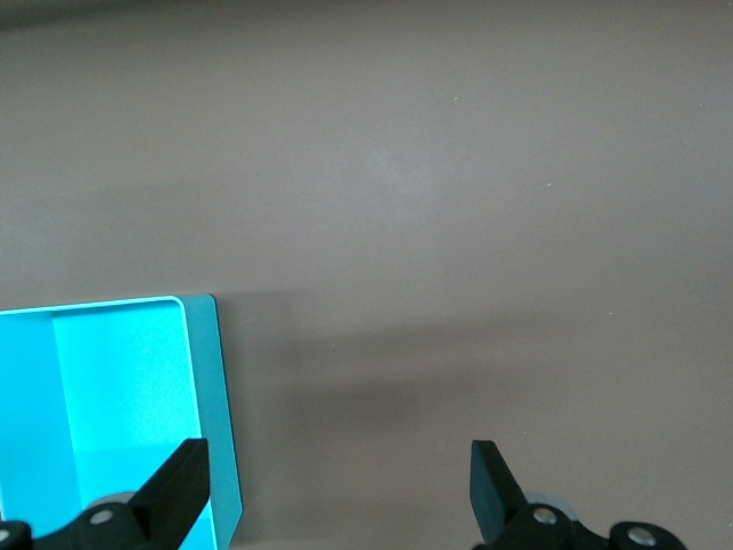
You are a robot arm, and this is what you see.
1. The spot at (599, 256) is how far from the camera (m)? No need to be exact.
About 0.53 m.
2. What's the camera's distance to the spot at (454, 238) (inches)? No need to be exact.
21 in.
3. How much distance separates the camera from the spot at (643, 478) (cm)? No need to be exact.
Roughly 56 cm from the viewpoint.
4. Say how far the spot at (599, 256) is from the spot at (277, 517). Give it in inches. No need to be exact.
It comes to 21 in.
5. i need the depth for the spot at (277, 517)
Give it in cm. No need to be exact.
I'd say 59 cm.
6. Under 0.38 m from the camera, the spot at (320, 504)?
nope
